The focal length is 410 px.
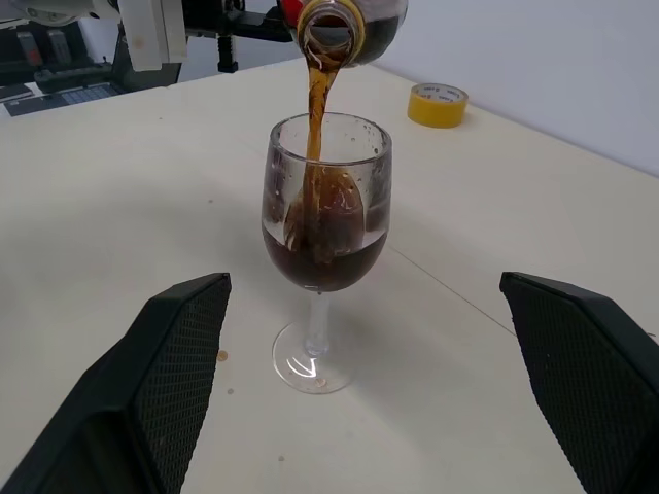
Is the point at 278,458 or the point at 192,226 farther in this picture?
the point at 192,226

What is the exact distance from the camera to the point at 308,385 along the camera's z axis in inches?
11.12

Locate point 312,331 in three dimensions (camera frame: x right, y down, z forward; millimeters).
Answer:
(-9, 62, 292)

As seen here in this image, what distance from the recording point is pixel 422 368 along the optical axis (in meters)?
0.299

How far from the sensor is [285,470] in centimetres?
23.8

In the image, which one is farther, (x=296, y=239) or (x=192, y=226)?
(x=192, y=226)

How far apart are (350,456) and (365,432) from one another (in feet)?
0.060

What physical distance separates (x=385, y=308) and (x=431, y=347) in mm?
50

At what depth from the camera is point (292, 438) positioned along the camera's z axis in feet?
0.831

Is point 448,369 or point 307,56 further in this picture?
point 448,369

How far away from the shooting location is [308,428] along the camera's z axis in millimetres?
259

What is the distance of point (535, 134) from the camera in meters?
0.643

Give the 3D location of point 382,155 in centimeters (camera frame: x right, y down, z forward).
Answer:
(2.6, -4.1, 18.5)

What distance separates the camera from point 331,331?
32.0 cm

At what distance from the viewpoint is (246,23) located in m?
0.253

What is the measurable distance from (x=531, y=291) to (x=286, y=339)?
0.244 metres

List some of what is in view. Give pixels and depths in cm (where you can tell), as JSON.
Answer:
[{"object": "yellow tape roll", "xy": [436, 104], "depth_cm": 62.2}, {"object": "wine glass", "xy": [323, 256]}]

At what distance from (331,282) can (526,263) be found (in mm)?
268
